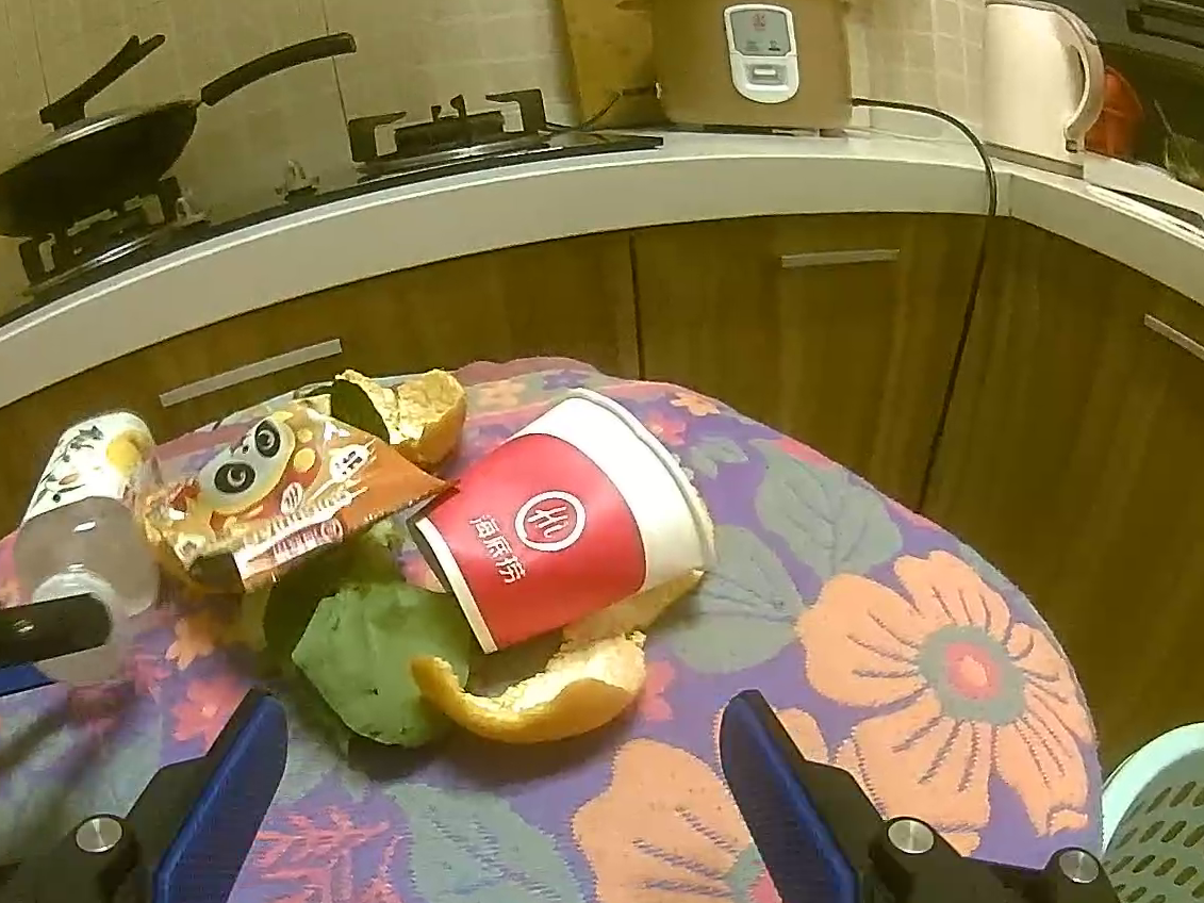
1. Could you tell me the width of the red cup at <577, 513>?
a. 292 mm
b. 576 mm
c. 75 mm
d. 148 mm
c
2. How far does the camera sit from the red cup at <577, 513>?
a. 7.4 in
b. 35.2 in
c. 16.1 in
a
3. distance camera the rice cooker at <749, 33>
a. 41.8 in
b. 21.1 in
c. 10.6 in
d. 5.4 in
b
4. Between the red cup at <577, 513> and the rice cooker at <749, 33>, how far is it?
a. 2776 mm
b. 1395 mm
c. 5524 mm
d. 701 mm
d
